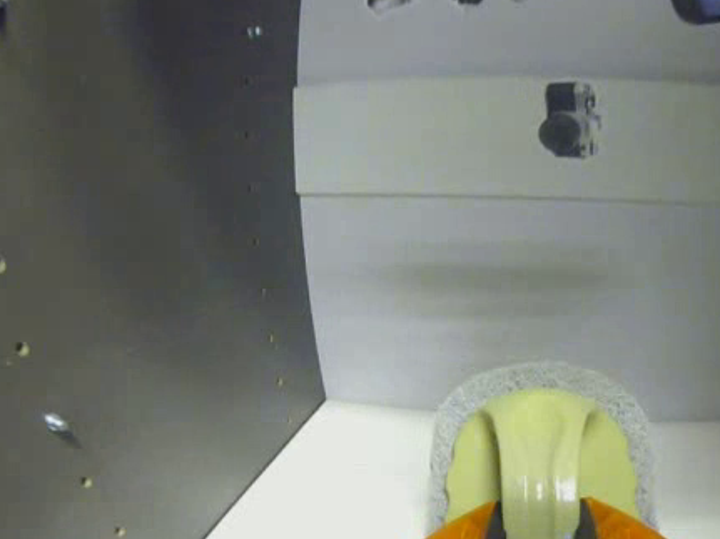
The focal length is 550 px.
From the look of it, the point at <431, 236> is 14.8 inches from the camera.
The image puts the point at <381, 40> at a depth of 13.7 inches.
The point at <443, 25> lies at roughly 13.0 inches from the camera.
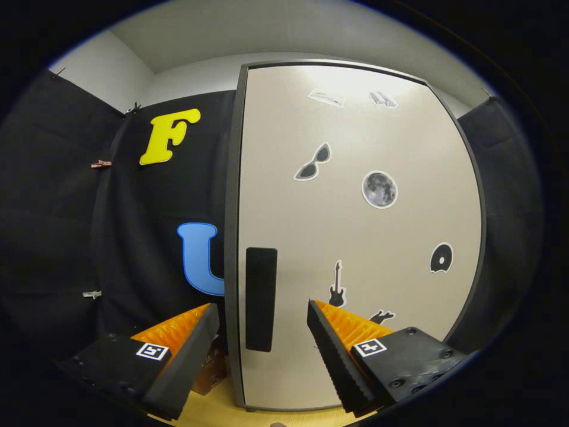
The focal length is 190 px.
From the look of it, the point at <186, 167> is 25.1 inches from the camera.
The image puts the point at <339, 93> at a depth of 8.5 inches.
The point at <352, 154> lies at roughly 8.0 inches from the camera.
